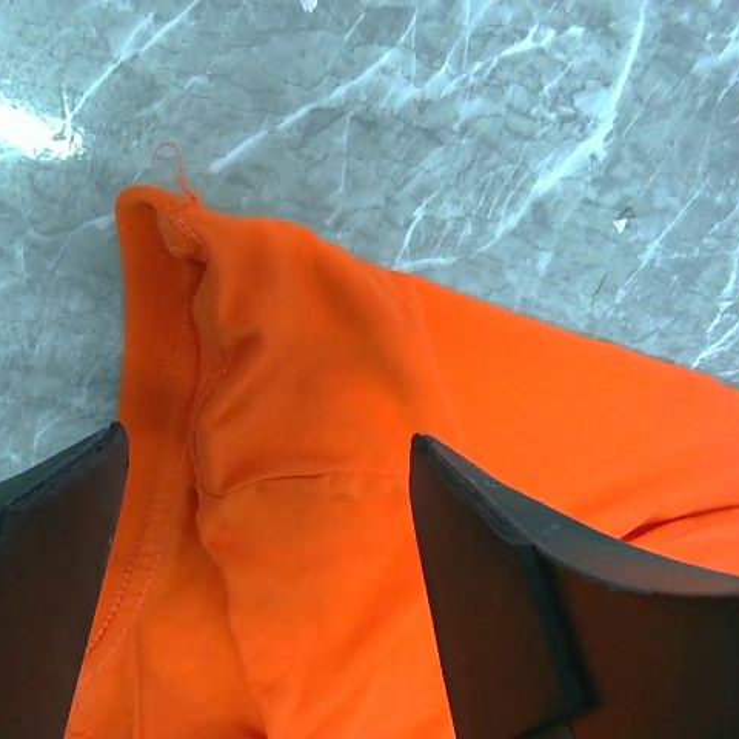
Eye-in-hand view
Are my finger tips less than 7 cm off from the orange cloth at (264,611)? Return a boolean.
False
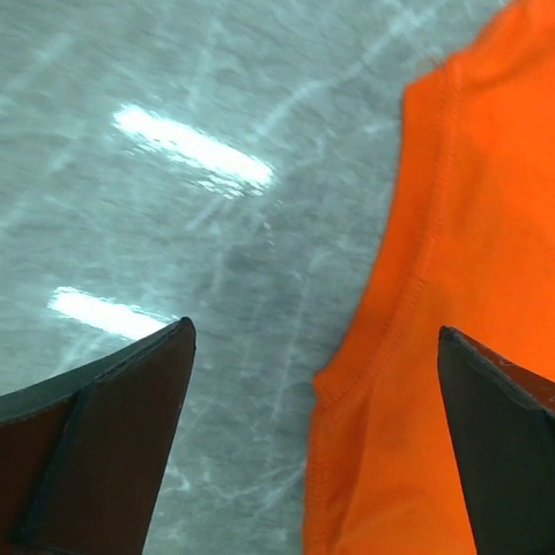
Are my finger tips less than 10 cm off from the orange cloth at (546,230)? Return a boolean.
False
